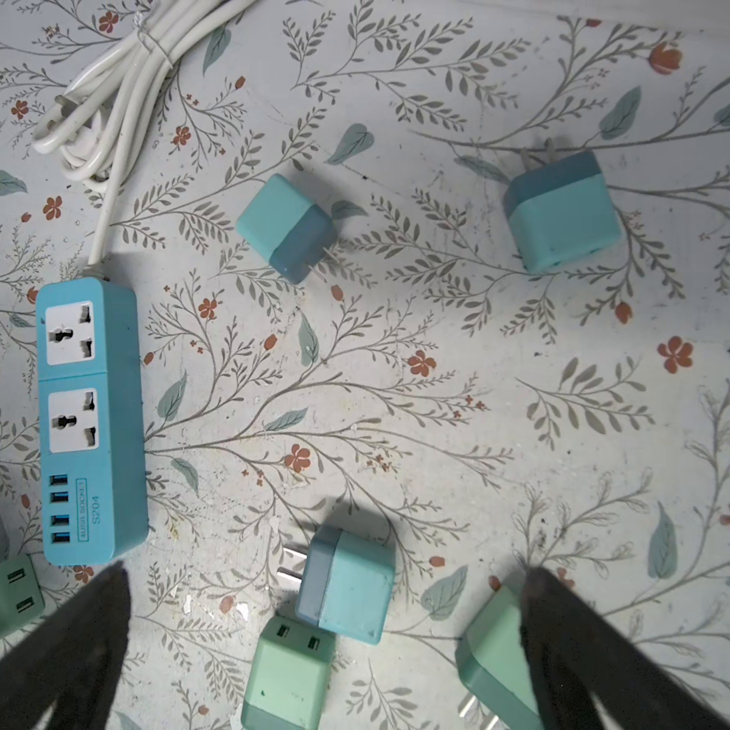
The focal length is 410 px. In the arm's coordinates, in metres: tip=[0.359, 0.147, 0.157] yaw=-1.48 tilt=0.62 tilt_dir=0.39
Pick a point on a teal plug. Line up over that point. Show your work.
Teal plug: pixel (349, 573)
Where the gripper would land: (373, 480)
Error right in the image ≈ -0.011 m
Error up in the image ≈ -0.040 m
Image right, in the arm's axes = (cos(yaw), sin(yaw)) = (cos(-1.48), sin(-1.48)) = (0.091, -0.996)
Image up, in the arm's axes = (-sin(yaw), cos(yaw)) = (0.996, 0.091)
Move = error right × image right + error up × image up = -0.011 × (0.091, -0.996) + (-0.040) × (0.996, 0.091) = (-0.041, 0.007) m
Goal = tip + move = (0.359, 0.147) + (-0.041, 0.007) = (0.318, 0.154) m
Distance to move = √((-0.041)² + 0.007²) = 0.042 m
Lined up before moving (within 0.02 m)? 0.042 ≥ 0.02, so no
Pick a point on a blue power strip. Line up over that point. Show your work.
Blue power strip: pixel (86, 323)
Where the gripper would land: (373, 480)
Error right in the image ≈ -0.169 m
Error up in the image ≈ 0.087 m
Image right, in the arm's axes = (cos(yaw), sin(yaw)) = (cos(-1.48), sin(-1.48)) = (0.091, -0.996)
Image up, in the arm's axes = (-sin(yaw), cos(yaw)) = (0.996, 0.091)
Move = error right × image right + error up × image up = -0.169 × (0.091, -0.996) + 0.087 × (0.996, 0.091) = (0.071, 0.176) m
Goal = tip + move = (0.359, 0.147) + (0.071, 0.176) = (0.430, 0.323) m
Distance to move = √(0.071² + 0.176²) = 0.190 m
Lined up before moving (within 0.02 m)? 0.190 ≥ 0.02, so no
